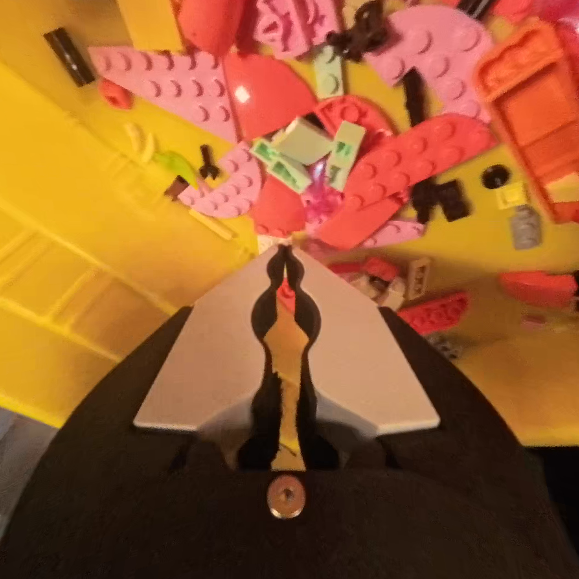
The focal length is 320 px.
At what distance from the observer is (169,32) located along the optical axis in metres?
0.087

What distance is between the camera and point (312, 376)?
75 millimetres

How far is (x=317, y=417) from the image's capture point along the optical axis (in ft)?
0.242

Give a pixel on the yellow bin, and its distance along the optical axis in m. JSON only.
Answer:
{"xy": [15, 271], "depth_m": 0.104}

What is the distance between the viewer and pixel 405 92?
91mm

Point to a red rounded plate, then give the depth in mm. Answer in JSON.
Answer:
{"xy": [403, 173], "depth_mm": 103}

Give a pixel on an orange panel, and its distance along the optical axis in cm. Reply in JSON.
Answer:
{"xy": [541, 115], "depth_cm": 8.1}

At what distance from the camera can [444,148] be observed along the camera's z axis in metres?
0.095

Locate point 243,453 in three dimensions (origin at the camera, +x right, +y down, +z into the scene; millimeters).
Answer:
(-18, 65, 127)

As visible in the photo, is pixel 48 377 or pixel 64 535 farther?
pixel 48 377

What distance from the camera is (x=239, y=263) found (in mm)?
160

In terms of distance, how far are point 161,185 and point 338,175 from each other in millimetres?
84

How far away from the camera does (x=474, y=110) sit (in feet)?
0.292

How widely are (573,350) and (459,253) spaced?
73 mm

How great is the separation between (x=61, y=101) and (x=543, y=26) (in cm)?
15.9

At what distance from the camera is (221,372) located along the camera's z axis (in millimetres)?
76

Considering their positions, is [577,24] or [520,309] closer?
[577,24]

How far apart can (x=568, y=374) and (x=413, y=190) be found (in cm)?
11.4

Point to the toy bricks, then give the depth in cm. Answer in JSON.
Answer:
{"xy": [321, 107], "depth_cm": 9.9}

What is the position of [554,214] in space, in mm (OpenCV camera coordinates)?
(89, -25, 106)

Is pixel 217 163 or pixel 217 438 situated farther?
pixel 217 163
